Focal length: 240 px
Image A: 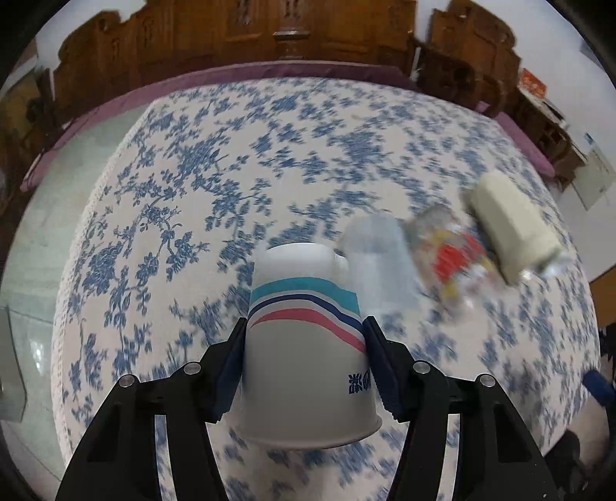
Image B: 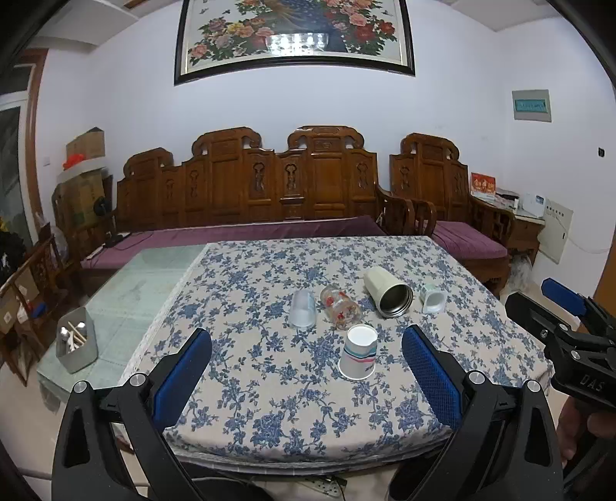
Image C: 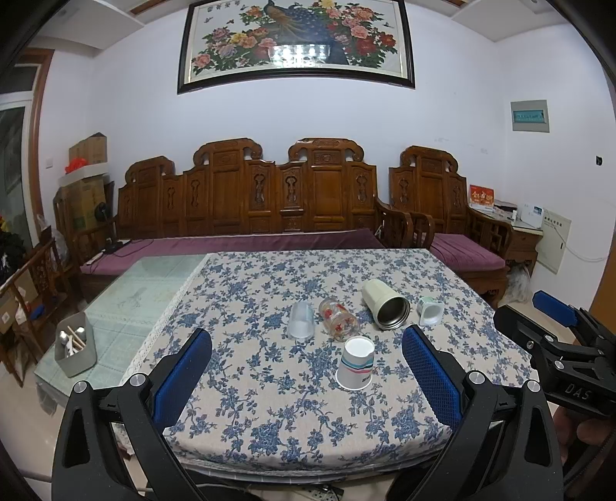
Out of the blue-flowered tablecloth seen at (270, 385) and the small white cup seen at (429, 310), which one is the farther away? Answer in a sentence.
It's the small white cup.
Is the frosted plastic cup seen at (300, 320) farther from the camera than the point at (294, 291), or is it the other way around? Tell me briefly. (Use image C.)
The point at (294, 291), by depth.
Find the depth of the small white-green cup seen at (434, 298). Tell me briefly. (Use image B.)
Roughly 20.5 inches from the viewpoint.
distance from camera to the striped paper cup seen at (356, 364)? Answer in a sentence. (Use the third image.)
The camera is 14.2 inches from the striped paper cup seen at (356, 364).
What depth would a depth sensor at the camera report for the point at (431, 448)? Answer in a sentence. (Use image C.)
That's 11.0 inches.
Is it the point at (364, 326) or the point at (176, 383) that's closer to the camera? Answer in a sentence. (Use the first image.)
The closer one is the point at (176, 383).
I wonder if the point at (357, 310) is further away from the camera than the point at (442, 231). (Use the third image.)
no
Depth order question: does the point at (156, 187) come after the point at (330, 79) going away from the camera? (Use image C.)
yes
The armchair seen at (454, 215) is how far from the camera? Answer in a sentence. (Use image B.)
Its depth is about 61.7 inches.
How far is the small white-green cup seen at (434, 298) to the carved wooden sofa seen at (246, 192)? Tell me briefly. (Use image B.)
Approximately 54.2 inches.
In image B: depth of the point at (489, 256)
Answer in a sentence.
The camera is 42.5 inches from the point at (489, 256).
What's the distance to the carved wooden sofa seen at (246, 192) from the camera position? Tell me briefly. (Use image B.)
60.7 inches from the camera.
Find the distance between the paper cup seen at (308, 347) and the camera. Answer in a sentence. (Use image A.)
That's 3.4 inches.
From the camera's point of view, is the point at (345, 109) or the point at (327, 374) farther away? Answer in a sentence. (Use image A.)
I think the point at (345, 109).
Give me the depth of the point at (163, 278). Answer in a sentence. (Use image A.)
The point at (163, 278) sits about 8.0 inches away.
